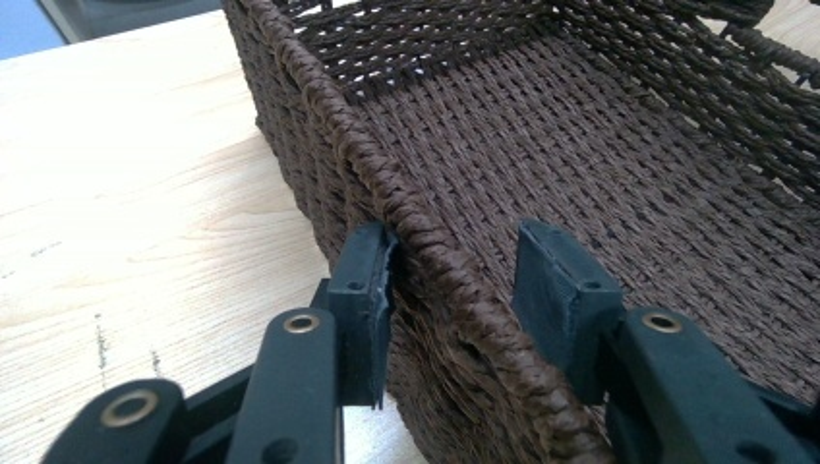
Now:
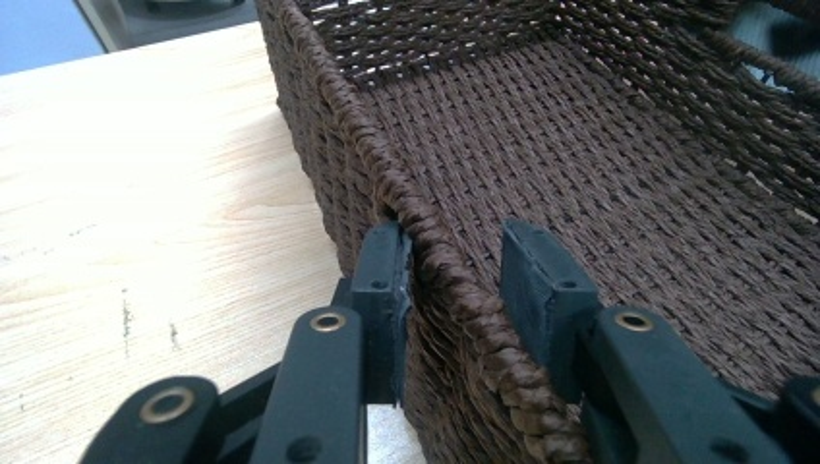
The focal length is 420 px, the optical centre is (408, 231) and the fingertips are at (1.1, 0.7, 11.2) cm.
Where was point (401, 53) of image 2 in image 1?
[391, 57]
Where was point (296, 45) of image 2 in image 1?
[278, 57]
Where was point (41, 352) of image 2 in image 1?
[7, 391]
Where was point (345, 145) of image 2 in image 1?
[334, 153]
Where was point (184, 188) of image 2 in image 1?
[159, 197]
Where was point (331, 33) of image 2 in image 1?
[315, 42]
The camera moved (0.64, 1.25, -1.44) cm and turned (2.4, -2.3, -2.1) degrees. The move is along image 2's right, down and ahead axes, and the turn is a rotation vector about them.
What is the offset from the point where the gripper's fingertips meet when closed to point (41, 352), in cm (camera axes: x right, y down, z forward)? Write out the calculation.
In image 1: (7, 391)
Lens distortion: small
With the camera's turn undone = (7, 391) rotated by (-2.4, 2.3, 2.1) degrees = (26, 391)
Shift in y = 391 - 352 = 39 px
Pixels from centre = 391 - 231 = 160 px
Depth = (focal length * move down - pixels from centre * move ahead) / shift = (420 * 1.25 - 160 * (-1.44)) / 39 = (525 - (-230.4)) / 39 = 755.4 / 39 = 19.4 cm
Right of the camera ≈ -17.1 cm
Down from the camera ≈ 5.7 cm
From the fingertips = (right, down, depth) - fingertips = (-17.1, 5.7, 19.4) - (1.1, 0.7, 11.2) = (-18.2, 5.0, 8.2) cm
Between the fingers? no
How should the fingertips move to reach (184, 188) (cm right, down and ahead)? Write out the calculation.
In image 1: (159, 197)
Lens distortion: small
With the camera's turn undone = (159, 197) rotated by (-2.4, 2.3, 2.1) degrees = (183, 207)
Shift in y = 207 - 188 = 19 px
Pixels from centre = 207 - 231 = -24 px
Depth = (focal length * move down - pixels from centre * move ahead) / shift = (420 * 1.25 - (-24) * (-1.44)) / 19 = (525 - 34.56) / 19 = 490.44 / 19 = 25.8 cm
Right of the camera = (x - centre x) * depth / focal length = (184 - 408) * 25.8 / 420 = -13.8 cm
Down from the camera = (y - centre y) * depth / focal length = (188 - 231) * 25.8 / 420 = -2.6 cm
From the fingertips = (right, down, depth) - fingertips = (-13.8, -2.6, 25.8) - (1.1, 0.7, 11.2) = (-14.9, -3.3, 14.6) cm
Between the fingers? no
